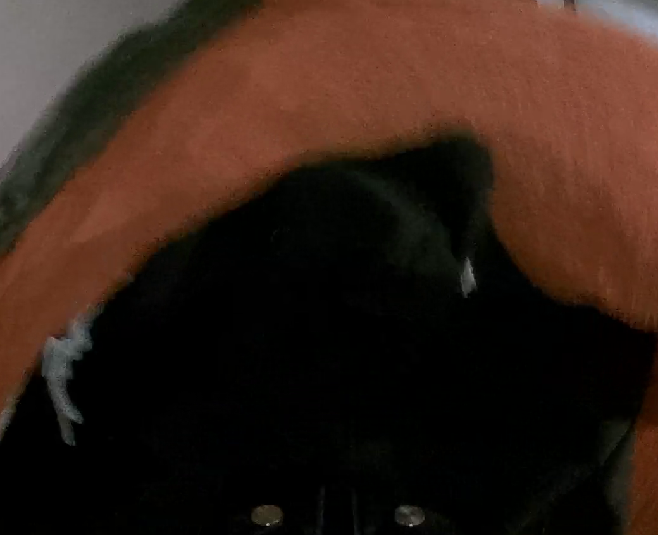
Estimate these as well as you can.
The surface at (129, 81) sits 44.7 centimetres from the camera.
Along the camera's viewing axis, the surface at (421, 95) is 23.8 centimetres out.
From the viewpoint of this photo, the surface at (146, 42) is 48.5 centimetres away.
Given the surface at (279, 121) and the surface at (73, 190), the farther one from the lens is the surface at (73, 190).
Between the surface at (61, 128) and the surface at (73, 190), the distance is 18.5 centimetres.
